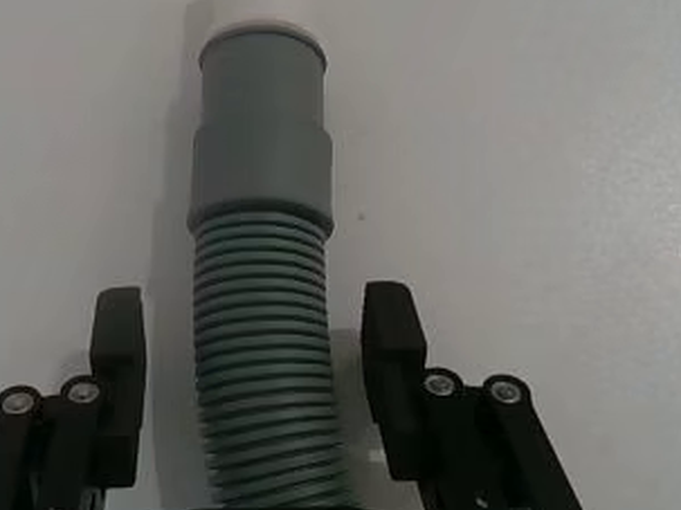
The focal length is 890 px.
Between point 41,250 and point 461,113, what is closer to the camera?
point 41,250

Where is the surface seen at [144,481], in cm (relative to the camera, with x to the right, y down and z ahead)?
(-3.3, 3.9, 14.9)

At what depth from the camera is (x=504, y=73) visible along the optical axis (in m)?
0.180

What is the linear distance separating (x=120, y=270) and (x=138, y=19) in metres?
0.055

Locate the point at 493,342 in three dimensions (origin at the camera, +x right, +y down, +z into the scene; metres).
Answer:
(0.025, 0.015, 0.153)

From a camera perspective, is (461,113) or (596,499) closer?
(596,499)

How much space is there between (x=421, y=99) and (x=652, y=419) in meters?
0.070

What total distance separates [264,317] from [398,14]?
74mm

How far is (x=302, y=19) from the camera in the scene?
164mm

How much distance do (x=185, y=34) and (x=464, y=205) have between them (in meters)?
0.063

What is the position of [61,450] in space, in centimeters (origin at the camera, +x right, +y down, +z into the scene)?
(-4.0, 2.8, 12.4)

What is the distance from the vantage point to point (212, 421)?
142 millimetres

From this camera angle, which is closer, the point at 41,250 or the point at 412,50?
the point at 41,250

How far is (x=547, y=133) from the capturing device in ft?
0.576

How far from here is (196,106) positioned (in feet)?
0.540

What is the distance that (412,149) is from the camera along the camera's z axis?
16.8 cm

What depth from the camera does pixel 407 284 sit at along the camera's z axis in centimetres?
15.5

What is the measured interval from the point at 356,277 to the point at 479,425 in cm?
3.1

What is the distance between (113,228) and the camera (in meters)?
0.149

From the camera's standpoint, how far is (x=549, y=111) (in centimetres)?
17.8
